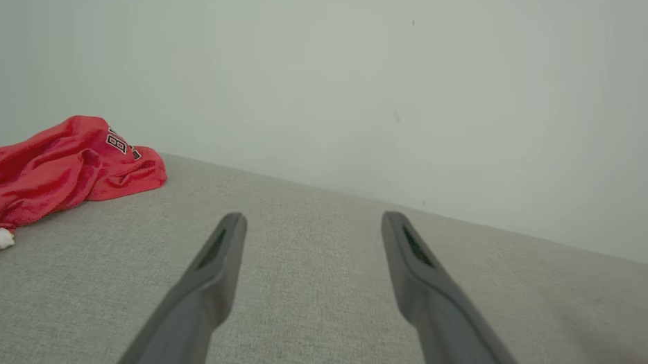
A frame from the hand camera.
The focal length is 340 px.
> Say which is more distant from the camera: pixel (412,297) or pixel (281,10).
pixel (281,10)
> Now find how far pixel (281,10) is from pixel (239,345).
558 millimetres
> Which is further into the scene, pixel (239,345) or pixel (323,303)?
pixel (323,303)
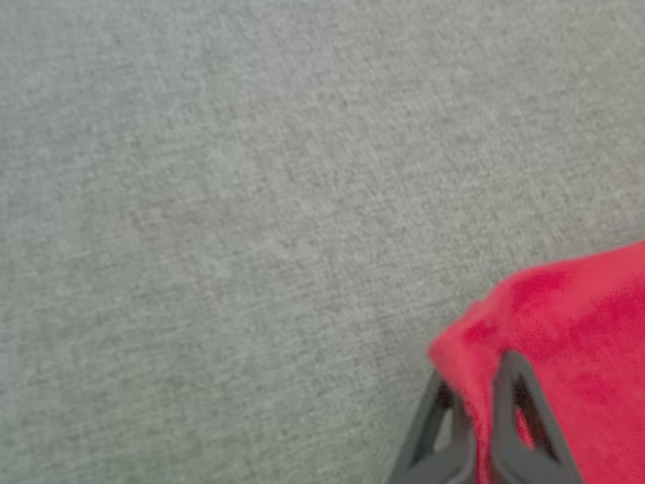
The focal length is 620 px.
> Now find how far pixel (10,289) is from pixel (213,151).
51 millimetres
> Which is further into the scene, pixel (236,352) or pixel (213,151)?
pixel (213,151)
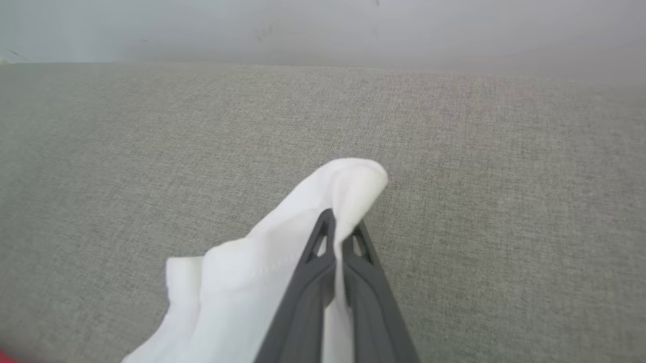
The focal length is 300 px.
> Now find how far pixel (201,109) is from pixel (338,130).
111 millimetres
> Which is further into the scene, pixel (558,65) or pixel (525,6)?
pixel (558,65)
